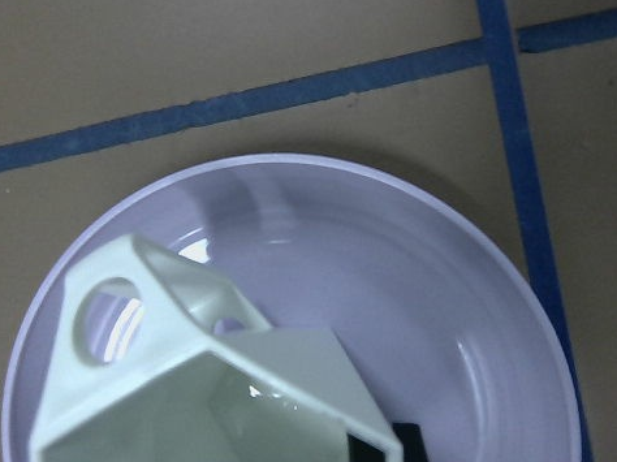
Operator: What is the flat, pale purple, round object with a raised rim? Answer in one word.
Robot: Plate
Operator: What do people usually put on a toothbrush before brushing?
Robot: Toothpaste
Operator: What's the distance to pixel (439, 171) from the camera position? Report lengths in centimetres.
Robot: 21.9 centimeters.
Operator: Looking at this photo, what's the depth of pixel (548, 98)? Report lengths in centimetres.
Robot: Estimated at 21.1 centimeters.
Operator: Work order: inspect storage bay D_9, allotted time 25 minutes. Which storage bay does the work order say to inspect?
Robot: The work order says to inspect storage bay D_9.
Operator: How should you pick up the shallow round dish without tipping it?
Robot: Grip the rim and keep it level
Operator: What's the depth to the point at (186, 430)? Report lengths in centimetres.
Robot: Close to 19.1 centimeters.
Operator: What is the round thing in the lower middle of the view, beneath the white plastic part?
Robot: A pale purple plate
